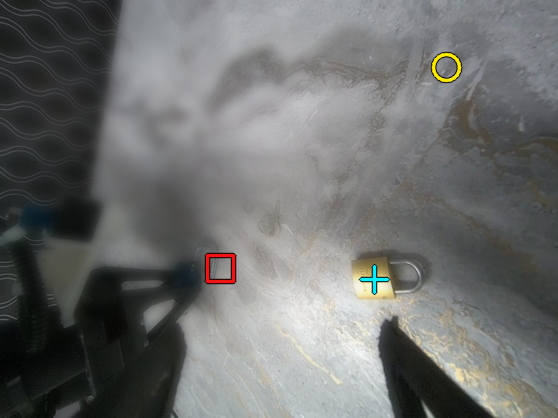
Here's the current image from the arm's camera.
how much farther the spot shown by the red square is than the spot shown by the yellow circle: 11.1 centimeters
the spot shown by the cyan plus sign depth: 15.2 centimeters
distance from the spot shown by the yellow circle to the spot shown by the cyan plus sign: 13.4 centimeters
